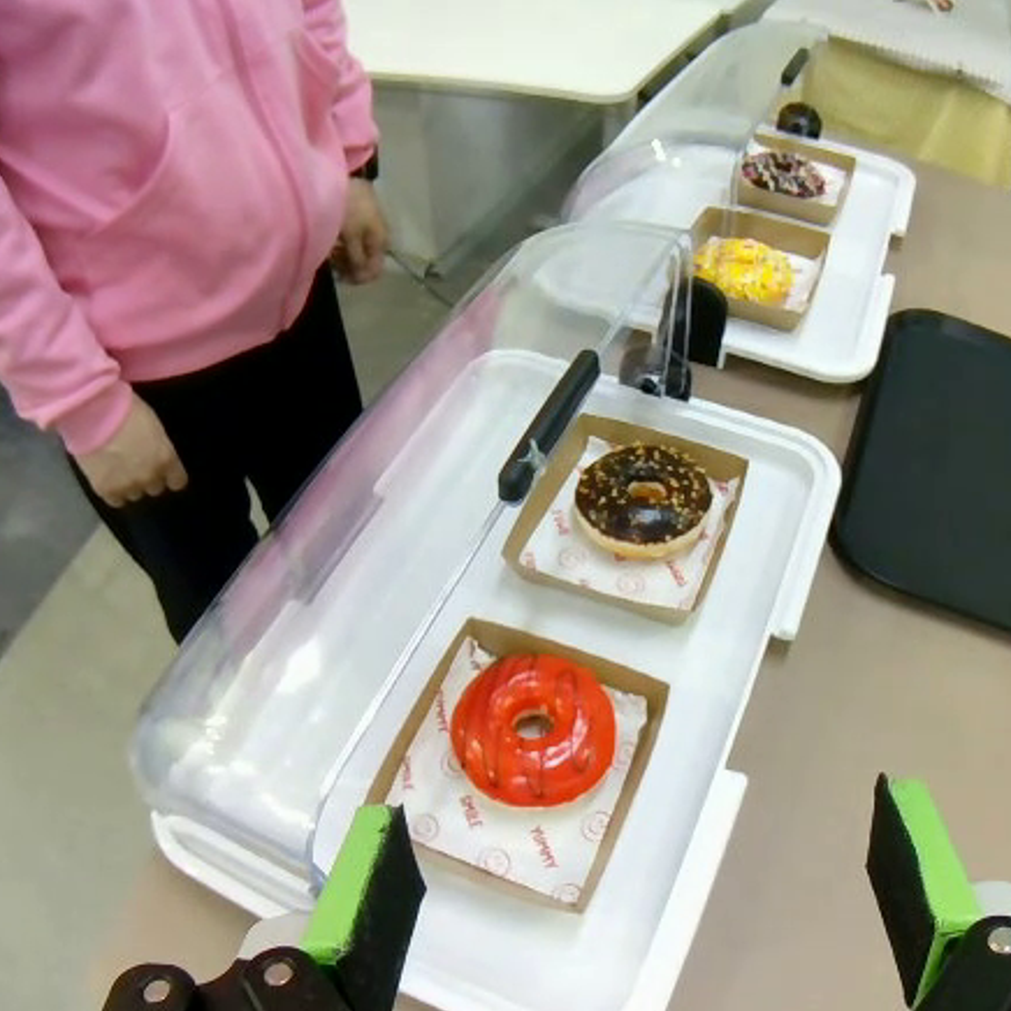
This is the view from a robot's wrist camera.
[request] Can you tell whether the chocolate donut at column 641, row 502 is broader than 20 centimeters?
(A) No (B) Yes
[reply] A
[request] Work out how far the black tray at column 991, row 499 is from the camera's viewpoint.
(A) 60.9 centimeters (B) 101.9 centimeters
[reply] A
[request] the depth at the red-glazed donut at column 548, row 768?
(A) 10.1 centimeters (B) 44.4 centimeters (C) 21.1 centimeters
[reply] B
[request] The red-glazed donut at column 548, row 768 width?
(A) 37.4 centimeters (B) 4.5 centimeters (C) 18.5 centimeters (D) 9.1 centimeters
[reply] D
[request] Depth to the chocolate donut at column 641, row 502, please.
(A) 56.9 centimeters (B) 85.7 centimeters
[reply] A
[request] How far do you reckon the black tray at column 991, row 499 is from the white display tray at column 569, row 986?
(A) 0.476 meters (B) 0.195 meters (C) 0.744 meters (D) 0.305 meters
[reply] A
